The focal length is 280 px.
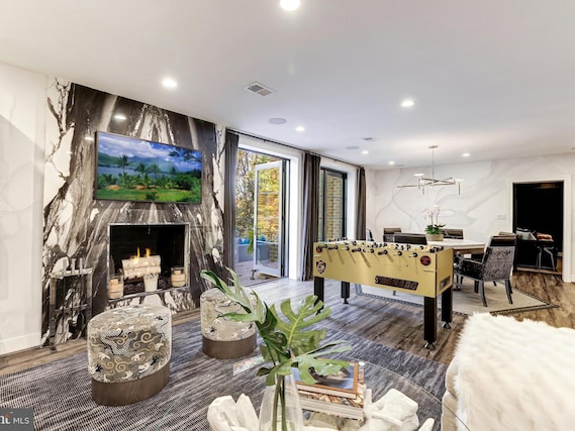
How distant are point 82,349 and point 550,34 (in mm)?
4736

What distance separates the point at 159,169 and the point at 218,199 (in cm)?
97

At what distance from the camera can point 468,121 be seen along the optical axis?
13.1 feet

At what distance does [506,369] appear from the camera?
0.95 metres

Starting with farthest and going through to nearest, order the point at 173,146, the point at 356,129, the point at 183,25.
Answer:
the point at 356,129 > the point at 173,146 > the point at 183,25

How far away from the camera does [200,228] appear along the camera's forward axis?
408 cm

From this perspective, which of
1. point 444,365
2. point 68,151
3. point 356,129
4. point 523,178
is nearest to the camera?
point 444,365

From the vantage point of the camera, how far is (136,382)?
1949 mm

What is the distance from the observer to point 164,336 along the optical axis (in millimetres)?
2127

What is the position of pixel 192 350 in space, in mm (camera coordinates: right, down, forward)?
(-902, 1283, 2695)

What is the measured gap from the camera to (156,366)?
206cm

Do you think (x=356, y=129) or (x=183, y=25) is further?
(x=356, y=129)

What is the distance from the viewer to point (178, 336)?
3029mm

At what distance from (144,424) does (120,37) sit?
271 cm

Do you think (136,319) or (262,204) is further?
(262,204)

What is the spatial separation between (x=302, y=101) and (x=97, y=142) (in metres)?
2.35

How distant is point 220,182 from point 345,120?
2.04 meters

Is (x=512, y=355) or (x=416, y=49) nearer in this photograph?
(x=512, y=355)

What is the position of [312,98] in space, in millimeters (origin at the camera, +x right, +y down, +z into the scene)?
(291, -1356, 3294)

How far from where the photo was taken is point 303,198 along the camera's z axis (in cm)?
584

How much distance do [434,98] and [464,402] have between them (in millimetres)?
3173

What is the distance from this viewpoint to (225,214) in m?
4.39

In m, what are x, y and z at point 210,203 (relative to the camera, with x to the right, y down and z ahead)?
(-1.14, -0.18, 4.22)
